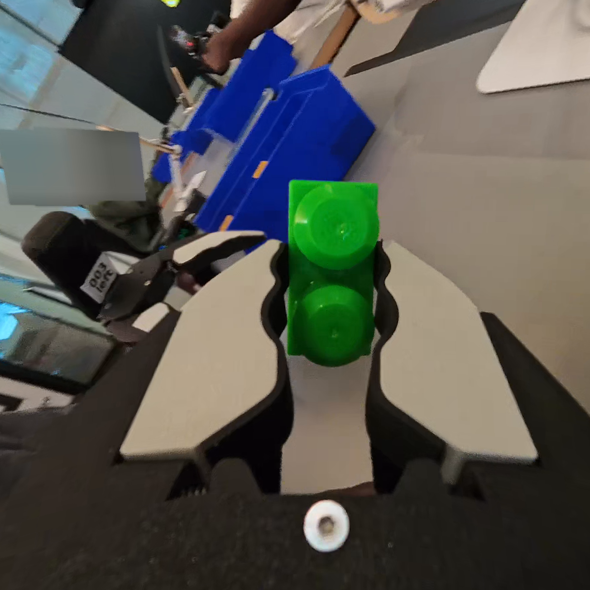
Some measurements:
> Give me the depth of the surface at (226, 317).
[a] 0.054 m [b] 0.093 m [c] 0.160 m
b
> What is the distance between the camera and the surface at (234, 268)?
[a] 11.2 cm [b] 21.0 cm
a
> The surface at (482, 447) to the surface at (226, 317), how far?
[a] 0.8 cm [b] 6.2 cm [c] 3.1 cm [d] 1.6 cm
b
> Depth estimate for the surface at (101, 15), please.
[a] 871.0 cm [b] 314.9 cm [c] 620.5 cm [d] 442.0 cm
b
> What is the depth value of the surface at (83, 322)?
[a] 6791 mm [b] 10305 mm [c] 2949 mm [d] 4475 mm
d
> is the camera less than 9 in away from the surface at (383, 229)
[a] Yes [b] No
b
